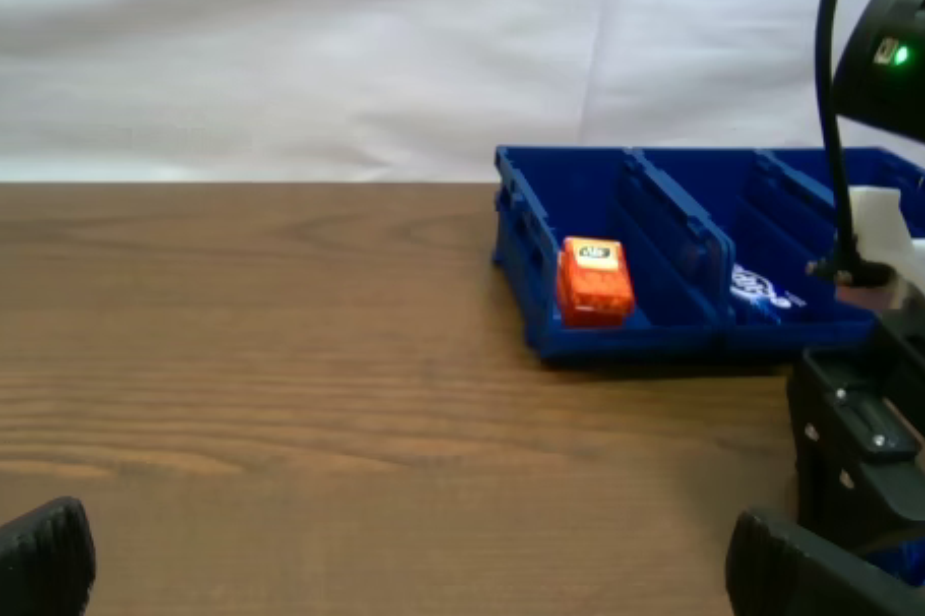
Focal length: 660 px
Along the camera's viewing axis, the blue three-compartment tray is 0.487 m out.
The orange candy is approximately 0.041 m in width.
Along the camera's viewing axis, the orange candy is 0.384 m out.
